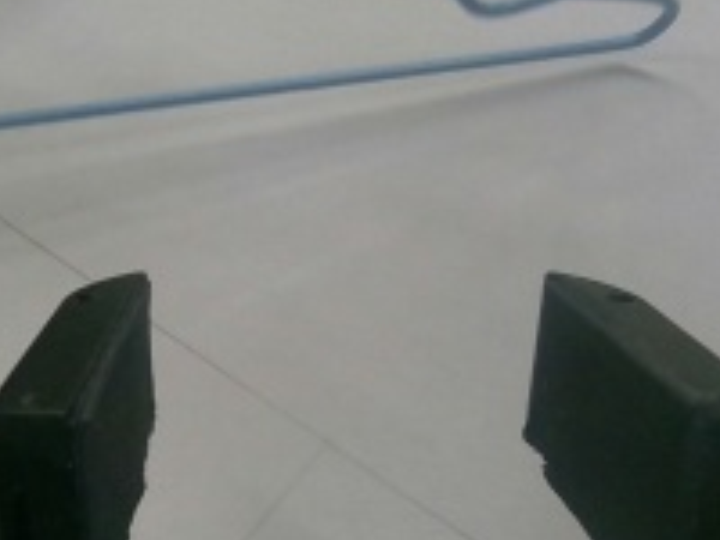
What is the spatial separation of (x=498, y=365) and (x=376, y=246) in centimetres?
5.0

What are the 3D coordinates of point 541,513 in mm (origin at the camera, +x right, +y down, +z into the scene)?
(39, 53, 174)

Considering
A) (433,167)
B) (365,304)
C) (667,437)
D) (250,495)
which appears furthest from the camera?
(433,167)

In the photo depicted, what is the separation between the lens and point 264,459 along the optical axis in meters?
0.19

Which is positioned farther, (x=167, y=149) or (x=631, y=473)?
(x=167, y=149)

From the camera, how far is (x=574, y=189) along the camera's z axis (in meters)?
0.23

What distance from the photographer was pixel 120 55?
0.944 feet

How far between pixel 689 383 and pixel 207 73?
0.763ft

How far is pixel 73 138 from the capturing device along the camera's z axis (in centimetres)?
26.2

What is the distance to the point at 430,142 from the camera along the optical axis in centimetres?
24.8

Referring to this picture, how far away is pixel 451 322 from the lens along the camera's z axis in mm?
207

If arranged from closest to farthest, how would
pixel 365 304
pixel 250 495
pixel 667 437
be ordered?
1. pixel 667 437
2. pixel 250 495
3. pixel 365 304

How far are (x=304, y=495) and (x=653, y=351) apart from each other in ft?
0.38

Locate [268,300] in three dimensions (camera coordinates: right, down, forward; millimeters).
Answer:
(-26, 9, 215)

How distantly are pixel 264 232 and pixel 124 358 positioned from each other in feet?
0.48

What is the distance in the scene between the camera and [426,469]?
0.597 ft

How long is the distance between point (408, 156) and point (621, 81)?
2.87 inches

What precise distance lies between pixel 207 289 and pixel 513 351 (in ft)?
0.28

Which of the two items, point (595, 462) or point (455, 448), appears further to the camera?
point (455, 448)

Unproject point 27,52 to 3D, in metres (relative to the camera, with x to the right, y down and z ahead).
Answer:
(-0.130, -0.085, 0.294)

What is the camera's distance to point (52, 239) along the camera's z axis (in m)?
0.23

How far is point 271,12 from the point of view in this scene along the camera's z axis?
0.973ft
